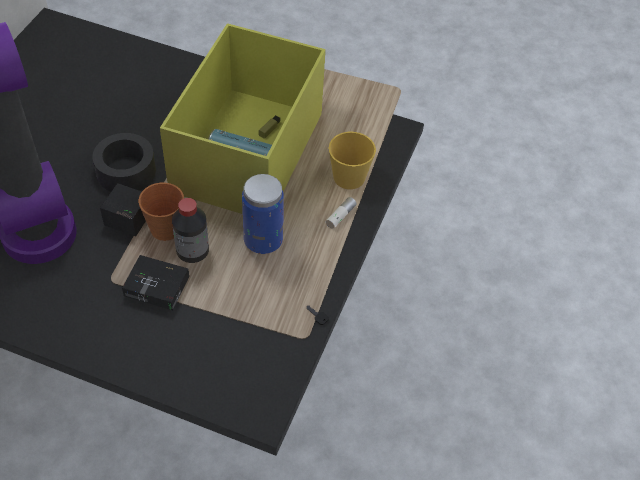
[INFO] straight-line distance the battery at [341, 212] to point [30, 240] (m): 0.55
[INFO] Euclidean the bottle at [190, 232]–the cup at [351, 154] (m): 0.38
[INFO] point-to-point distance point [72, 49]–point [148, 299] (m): 0.68
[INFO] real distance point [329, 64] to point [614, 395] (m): 1.38
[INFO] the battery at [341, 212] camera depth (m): 1.63
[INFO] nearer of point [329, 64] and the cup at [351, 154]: cup at [351, 154]
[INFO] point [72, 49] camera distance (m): 1.90
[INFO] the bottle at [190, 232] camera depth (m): 1.50
